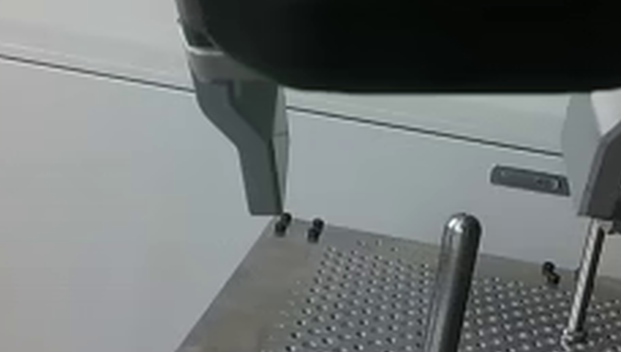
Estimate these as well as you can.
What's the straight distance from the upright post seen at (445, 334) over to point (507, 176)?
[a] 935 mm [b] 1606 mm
a
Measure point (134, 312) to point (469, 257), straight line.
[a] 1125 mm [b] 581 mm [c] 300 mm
a
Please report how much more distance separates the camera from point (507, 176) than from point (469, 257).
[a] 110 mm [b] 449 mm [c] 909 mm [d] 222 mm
c
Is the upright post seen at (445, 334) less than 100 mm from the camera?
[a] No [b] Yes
a
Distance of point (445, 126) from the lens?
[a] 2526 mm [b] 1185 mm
b
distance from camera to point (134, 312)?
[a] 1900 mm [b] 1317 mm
b
